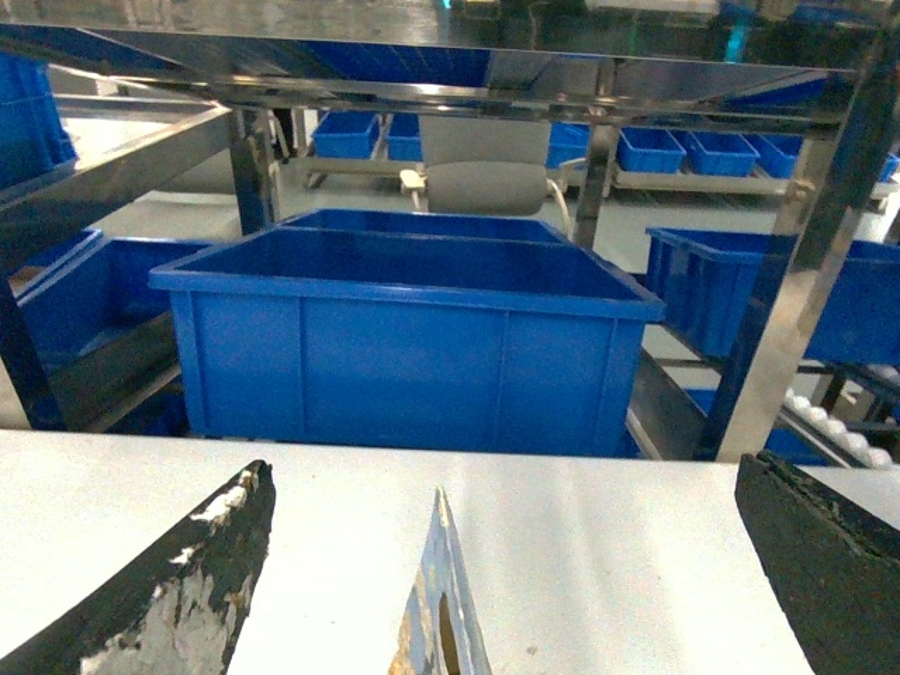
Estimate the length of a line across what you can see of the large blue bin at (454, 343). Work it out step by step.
Actual size: about 42.7 cm
Edge pixels: (176, 327), (636, 355)
Size in the image = sqrt((636 - 176)^2 + (355 - 327)^2) = 461 px
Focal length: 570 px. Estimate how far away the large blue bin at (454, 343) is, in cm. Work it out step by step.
Distance = focal length * actual size / size in the image = 570 * 42.7 / 461 = 52.8 cm
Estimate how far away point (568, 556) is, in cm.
40.8
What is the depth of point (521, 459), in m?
0.49
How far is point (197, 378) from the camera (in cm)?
53.4
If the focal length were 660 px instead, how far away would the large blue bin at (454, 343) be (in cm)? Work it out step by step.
Distance = focal length * actual size / size in the image = 660 * 42.7 / 461 = 61.1 cm
